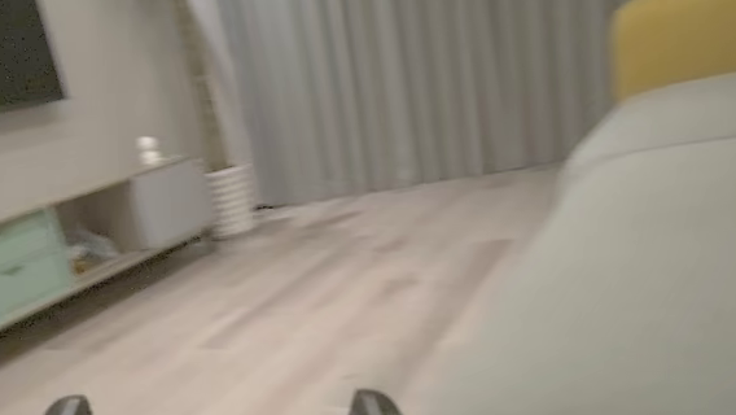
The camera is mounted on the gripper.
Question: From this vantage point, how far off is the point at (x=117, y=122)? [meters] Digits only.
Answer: 3.16

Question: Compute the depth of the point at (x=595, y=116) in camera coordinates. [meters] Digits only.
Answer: 3.63

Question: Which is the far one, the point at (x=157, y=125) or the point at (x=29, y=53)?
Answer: point at (x=157, y=125)

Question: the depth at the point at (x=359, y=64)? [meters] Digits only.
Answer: 3.97

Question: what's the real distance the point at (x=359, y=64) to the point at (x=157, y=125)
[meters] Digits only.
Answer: 1.22

